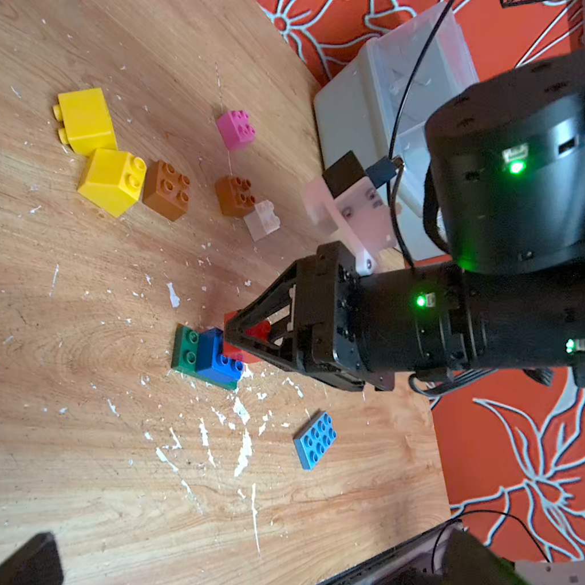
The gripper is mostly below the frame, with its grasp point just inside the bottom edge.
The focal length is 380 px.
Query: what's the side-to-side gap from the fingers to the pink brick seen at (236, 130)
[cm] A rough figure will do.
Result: 1 to the left
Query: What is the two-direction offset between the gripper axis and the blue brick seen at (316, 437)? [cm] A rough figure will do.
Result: 7 to the right, 19 down
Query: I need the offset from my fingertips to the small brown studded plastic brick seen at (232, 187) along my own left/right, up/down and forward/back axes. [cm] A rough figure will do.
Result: 1 to the left, 4 up, 34 forward
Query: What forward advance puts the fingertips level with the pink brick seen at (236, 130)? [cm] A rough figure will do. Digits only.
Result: 39
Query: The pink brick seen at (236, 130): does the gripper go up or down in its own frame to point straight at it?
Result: up
